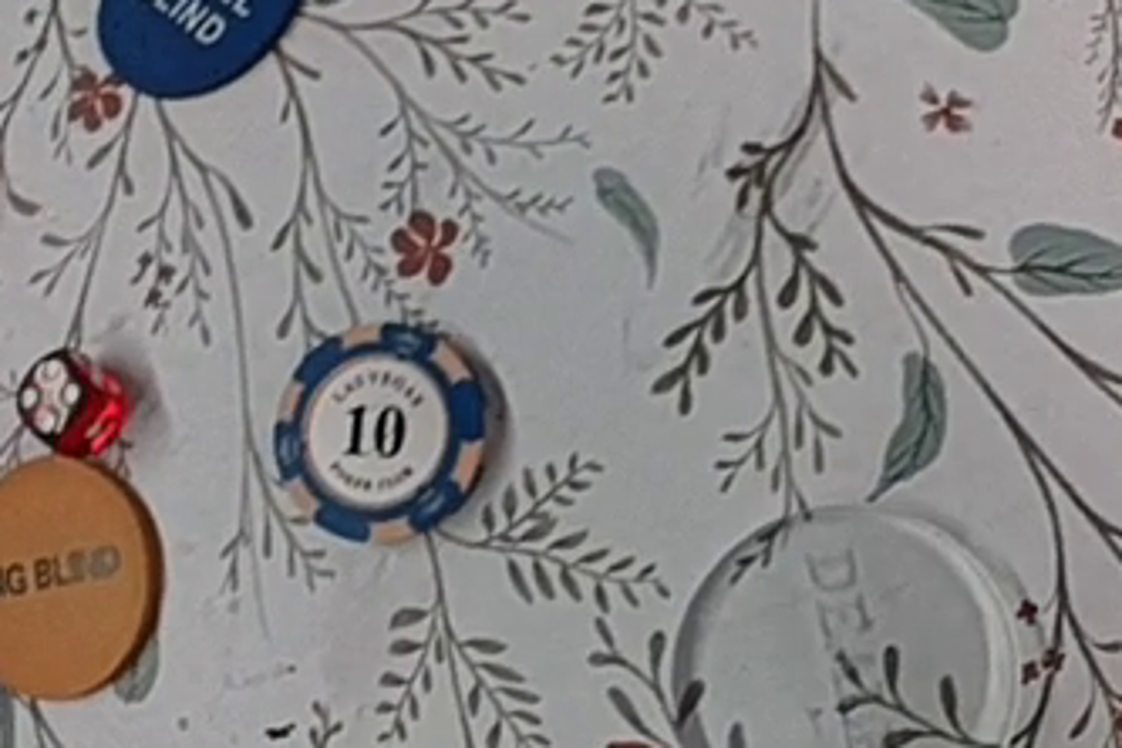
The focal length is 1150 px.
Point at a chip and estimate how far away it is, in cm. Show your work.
Pixel: (379, 439)
Edges: (380, 328), (380, 540)
Size in the image = 540 − 328 = 212 px
Actual size ≈ 3.8 cm
Depth = focal length × actual size ÷ size in the image = 1150 × 3.8 ÷ 212 = 20.6 cm
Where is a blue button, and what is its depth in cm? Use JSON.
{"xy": [200, 1], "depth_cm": 21.1}
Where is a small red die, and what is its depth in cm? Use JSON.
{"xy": [72, 406], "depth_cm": 19.2}
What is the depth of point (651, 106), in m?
0.211
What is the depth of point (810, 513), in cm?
19.9
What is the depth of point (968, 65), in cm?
21.1
